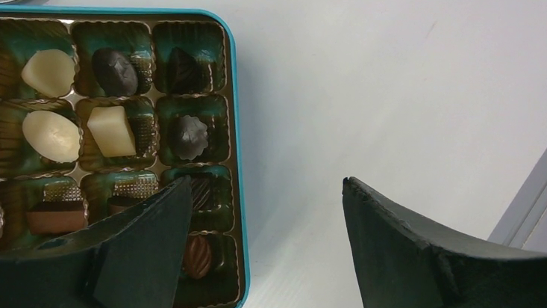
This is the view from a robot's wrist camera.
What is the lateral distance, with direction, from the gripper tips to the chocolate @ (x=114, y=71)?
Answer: left: 9.2 centimeters
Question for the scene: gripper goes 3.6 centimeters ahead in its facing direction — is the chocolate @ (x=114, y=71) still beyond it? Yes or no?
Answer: yes
